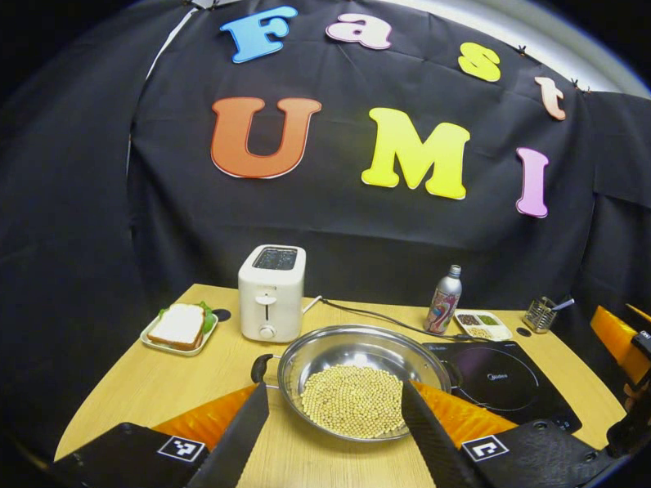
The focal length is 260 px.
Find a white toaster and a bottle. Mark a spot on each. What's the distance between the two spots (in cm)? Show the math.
White toaster: pixel (271, 292), depth ≈ 43.1 cm
Bottle: pixel (445, 299), depth ≈ 52.5 cm
Gap in the image plane ≈ 34.0 cm
Depth gap = 52.5 - 43.1 = 9.4 cm
Total distance = √(gap in the image plane² + depth gap²) = √(34.0² + 9.4²) = 35.3 cm
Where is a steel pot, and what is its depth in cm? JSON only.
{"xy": [355, 343], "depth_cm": 43.7}
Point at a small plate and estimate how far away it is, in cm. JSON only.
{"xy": [184, 352], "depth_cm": 37.1}
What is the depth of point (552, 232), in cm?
74.0
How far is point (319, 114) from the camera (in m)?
0.585
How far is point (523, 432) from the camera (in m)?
0.065
